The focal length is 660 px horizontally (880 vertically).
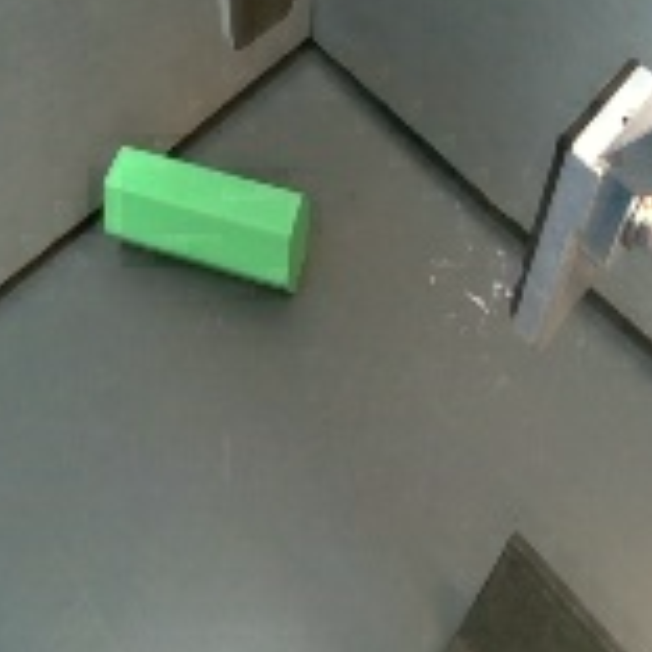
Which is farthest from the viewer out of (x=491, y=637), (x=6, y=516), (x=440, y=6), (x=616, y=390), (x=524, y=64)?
(x=440, y=6)

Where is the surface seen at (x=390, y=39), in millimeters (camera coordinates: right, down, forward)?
(40, -131, 391)

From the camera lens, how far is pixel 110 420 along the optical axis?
31.6 cm

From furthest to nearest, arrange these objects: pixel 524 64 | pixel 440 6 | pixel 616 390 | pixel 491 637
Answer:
pixel 440 6 → pixel 524 64 → pixel 616 390 → pixel 491 637

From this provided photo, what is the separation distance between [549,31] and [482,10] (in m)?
0.040

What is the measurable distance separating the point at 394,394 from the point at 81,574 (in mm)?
152

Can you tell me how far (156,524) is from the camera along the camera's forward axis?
11.60 inches

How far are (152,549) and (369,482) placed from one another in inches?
3.84

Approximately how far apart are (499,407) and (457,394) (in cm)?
2.0

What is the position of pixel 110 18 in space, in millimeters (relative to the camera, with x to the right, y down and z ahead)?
(-119, -127, 356)

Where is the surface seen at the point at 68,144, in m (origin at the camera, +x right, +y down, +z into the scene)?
(-0.138, -0.074, 0.351)

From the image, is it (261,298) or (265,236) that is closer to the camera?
(265,236)

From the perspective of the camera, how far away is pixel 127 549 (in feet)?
0.951

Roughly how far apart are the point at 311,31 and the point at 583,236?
33.6 centimetres

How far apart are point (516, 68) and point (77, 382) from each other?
26.0 centimetres

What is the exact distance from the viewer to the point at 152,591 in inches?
11.12

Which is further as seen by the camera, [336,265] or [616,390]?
[336,265]

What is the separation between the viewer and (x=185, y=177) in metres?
0.332

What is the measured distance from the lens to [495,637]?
0.257m

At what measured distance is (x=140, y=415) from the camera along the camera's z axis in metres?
0.317

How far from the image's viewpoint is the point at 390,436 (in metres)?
0.311

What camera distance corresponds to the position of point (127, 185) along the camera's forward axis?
0.331 m

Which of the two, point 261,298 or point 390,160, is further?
point 390,160
